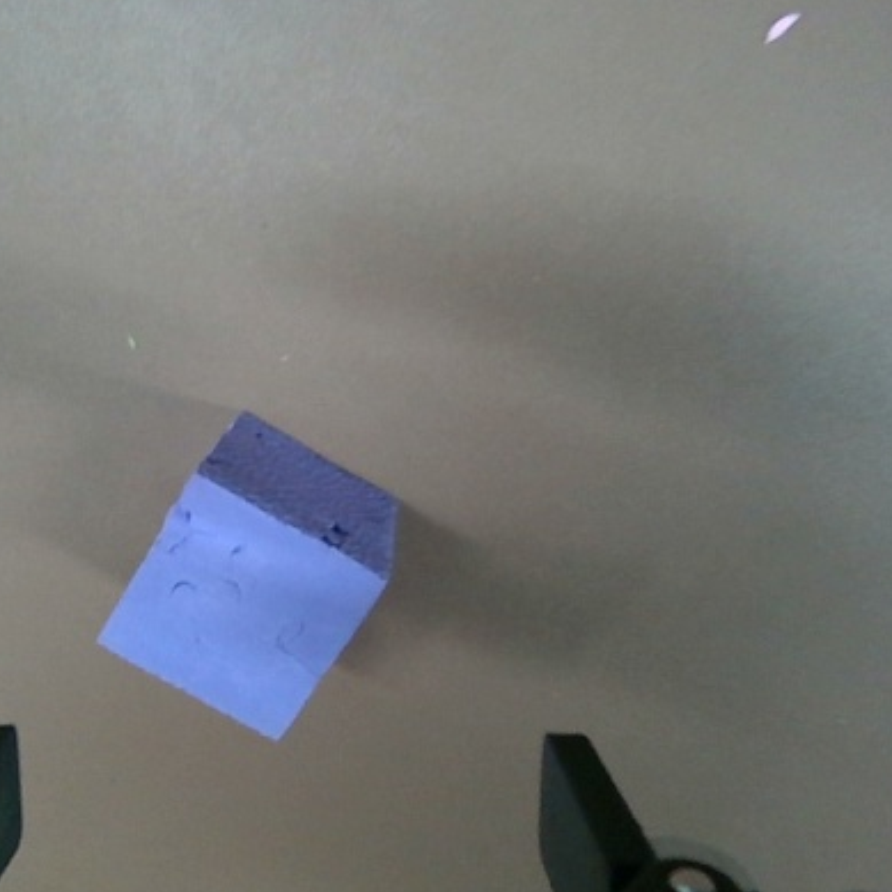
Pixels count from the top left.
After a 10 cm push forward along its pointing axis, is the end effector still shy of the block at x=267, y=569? No
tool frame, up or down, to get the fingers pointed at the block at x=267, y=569 Up
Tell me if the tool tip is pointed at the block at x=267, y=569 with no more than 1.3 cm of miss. No
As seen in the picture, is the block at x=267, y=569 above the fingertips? Yes
